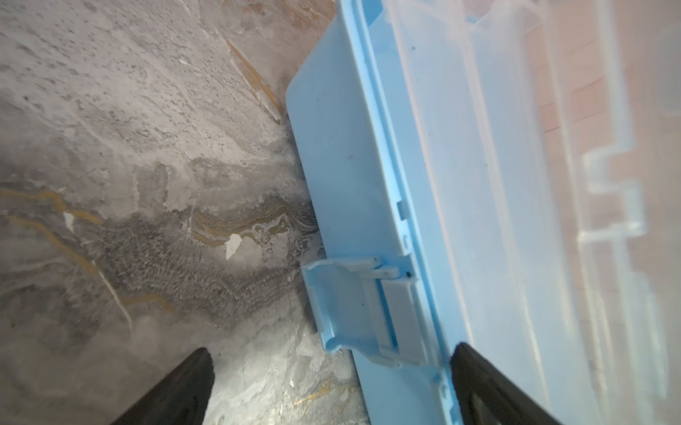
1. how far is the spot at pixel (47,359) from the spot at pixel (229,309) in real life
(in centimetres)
6.3 cm
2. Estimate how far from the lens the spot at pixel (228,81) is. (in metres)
0.143 m
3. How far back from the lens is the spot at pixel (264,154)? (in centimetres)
14.9 cm
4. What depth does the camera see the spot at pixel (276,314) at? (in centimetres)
13.7 cm
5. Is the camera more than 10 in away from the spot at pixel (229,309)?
Nope
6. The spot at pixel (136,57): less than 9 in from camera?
Yep
